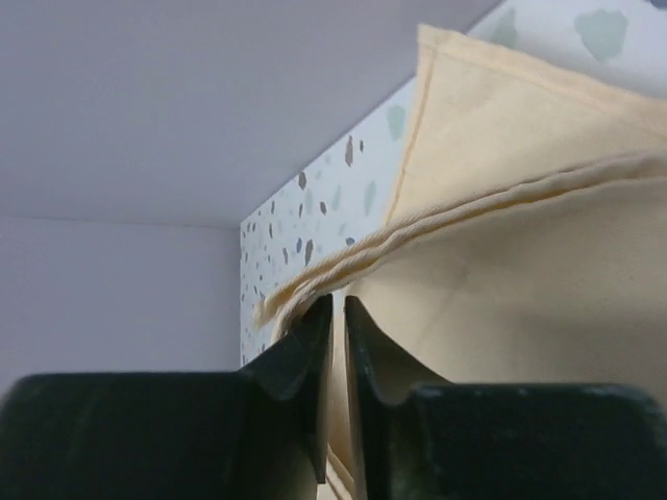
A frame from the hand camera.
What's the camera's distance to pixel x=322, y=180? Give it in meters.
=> roughly 0.317 m
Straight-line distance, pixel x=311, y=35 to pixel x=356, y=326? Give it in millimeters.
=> roughly 138 mm
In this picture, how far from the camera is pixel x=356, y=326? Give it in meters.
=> roughly 0.108 m
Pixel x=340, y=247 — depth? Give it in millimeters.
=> roughly 286 mm
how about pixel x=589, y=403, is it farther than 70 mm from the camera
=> no
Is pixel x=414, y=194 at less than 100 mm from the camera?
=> no
